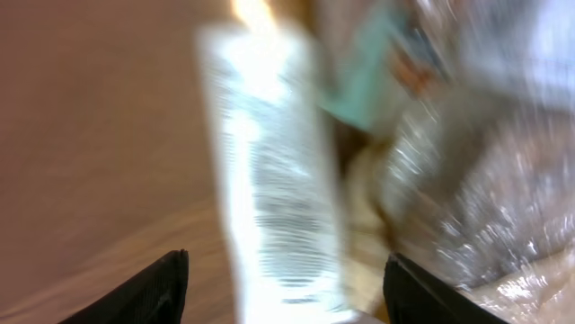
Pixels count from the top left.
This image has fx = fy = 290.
Prompt: I need the actual distance from the spot at (x=32, y=234) to the spot at (x=106, y=40), not the on-screen one. Report lengths in centimetres. Number only.
Response: 19.6

Prompt: What depth would a depth sensor at the camera report for the spot at (x=512, y=28)? Report lengths in centimetres. Number only.
Response: 14.9

Prompt: What depth does the camera see the spot at (x=276, y=97) at? Report lengths in centimetres. Number only.
Response: 18.4

Prompt: How far off is the spot at (x=32, y=234) from whoever took this picture? Report lengths in centimetres. Number only.
Response: 26.5

Prompt: Give me the depth of the spot at (x=28, y=33). Report lengths in centimetres. Number only.
Response: 21.3

